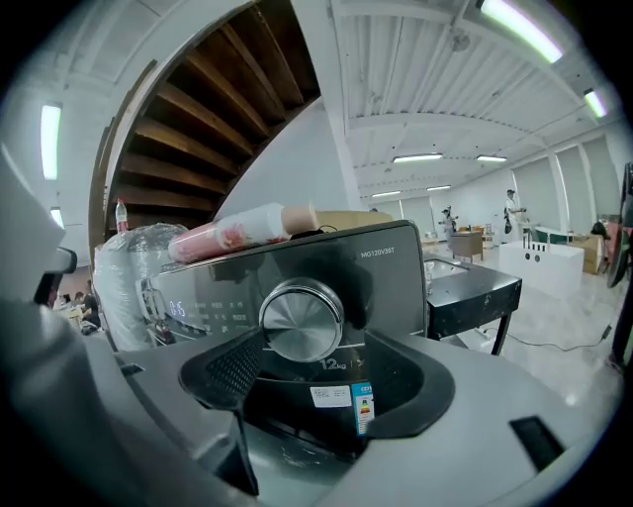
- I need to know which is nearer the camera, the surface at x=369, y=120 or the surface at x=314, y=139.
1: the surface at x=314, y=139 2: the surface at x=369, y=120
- 1
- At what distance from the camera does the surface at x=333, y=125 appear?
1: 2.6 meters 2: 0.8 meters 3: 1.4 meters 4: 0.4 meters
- 3
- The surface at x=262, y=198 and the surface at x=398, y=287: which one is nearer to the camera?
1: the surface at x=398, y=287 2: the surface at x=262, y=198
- 1
